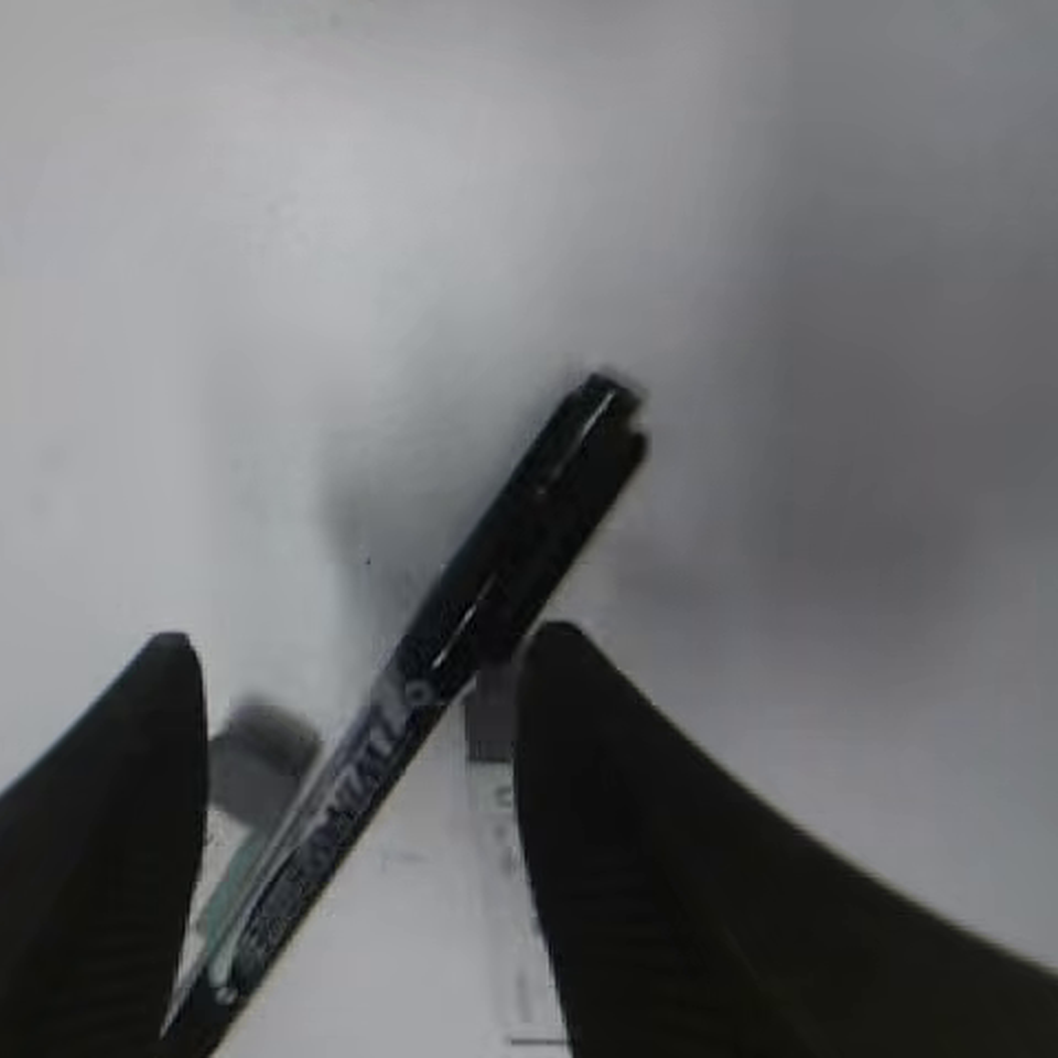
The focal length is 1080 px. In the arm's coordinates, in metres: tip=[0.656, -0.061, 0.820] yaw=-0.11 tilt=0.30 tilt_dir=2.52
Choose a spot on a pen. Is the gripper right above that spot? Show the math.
Pen: pixel (501, 583)
Spot straight below the gripper: (424, 597)
Error right in the image ≈ 0.011 m
Error up in the image ≈ 0.004 m
Image right, in the arm's axes = (cos(yaw), sin(yaw)) = (cos(-0.11), sin(-0.11)) = (0.994, -0.110)
Image up, in the arm's axes = (-sin(yaw), cos(yaw)) = (0.110, 0.994)
Move = error right × image right + error up × image up = 0.011 × (0.994, -0.110) + 0.004 × (0.110, 0.994) = (0.011, 0.003) m
Goal = tip + move = (0.656, -0.061) + (0.011, 0.003) = (0.667, -0.058) m
Length of the move = √(0.011² + 0.003²) = 0.011 m
Lined up (within 0.02 m)? 0.011 < 0.02, so yes
